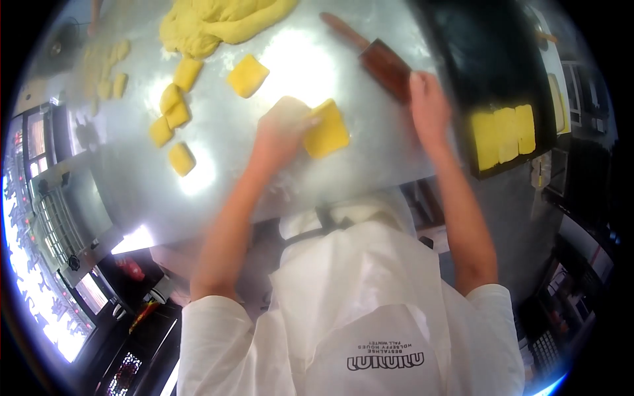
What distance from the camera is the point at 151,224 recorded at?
0.814 m

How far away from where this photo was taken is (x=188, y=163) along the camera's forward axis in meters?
0.426

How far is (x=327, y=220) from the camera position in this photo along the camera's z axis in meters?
0.375

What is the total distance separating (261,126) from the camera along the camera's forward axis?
0.939 ft

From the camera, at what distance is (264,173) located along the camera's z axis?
0.295 meters
